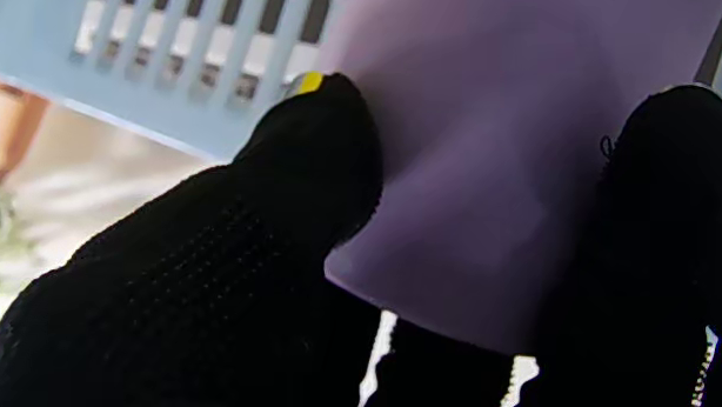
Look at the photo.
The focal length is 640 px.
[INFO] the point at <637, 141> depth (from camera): 10.2 cm
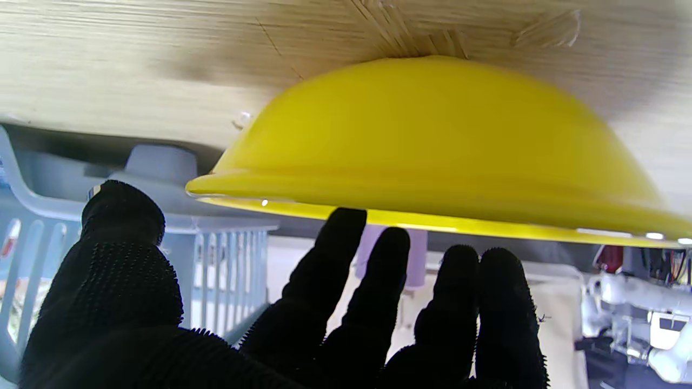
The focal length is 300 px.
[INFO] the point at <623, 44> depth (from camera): 7.8 cm
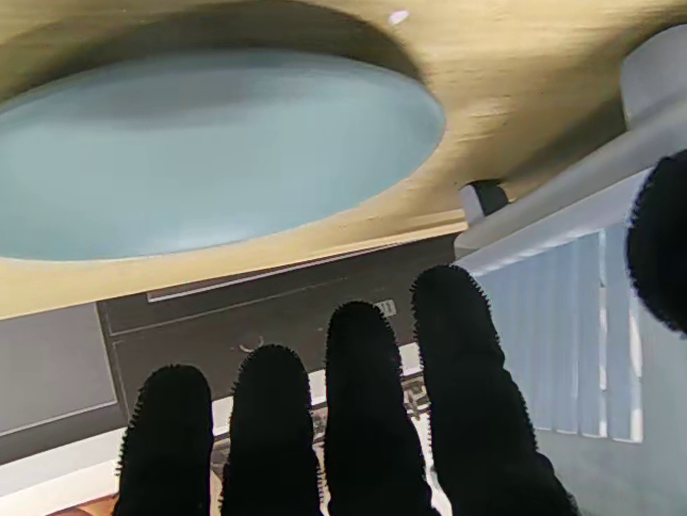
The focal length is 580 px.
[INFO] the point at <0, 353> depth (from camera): 48.4 cm
